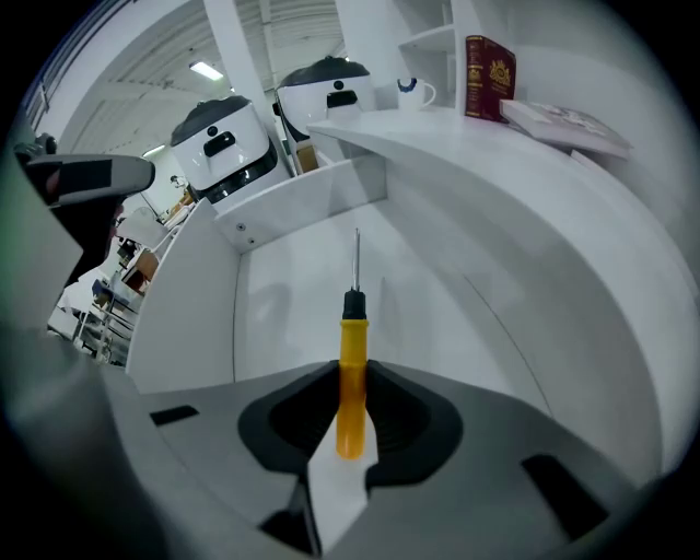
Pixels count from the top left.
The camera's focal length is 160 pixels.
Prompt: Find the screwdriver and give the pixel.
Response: <351, 335>

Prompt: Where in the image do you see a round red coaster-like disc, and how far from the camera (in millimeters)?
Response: not in frame

